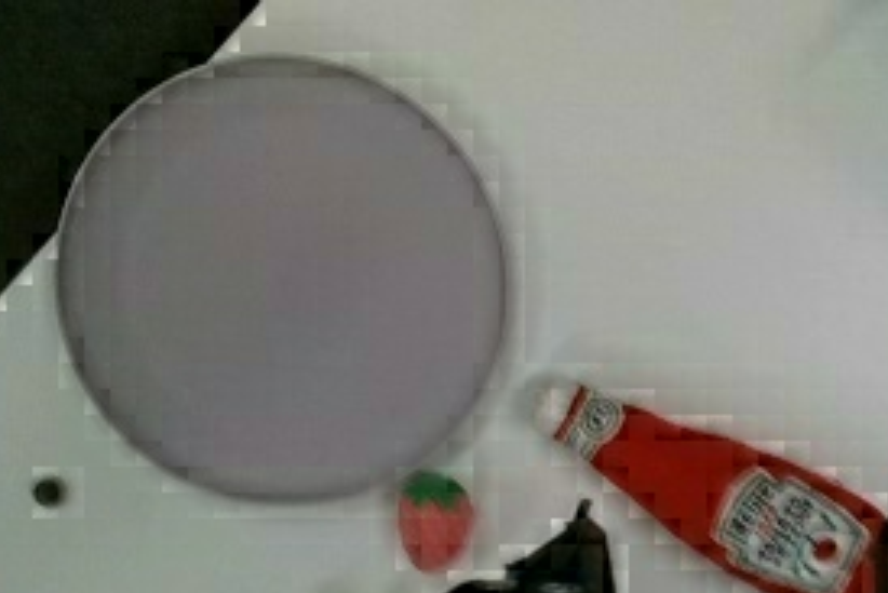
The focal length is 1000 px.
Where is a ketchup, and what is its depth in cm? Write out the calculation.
Pixel: (721, 494)
Opposite edges: (699, 553), (743, 444)
Span in the image = √((743 - 699)² + (553 - 444)²) = 118 px
True span ≈ 6.1 cm
Depth = focal length × true span / span in the image = 1000 × 6.1 / 118 = 51.7 cm
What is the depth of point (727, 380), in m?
0.58
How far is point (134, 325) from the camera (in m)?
0.55
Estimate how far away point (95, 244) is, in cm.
54.1
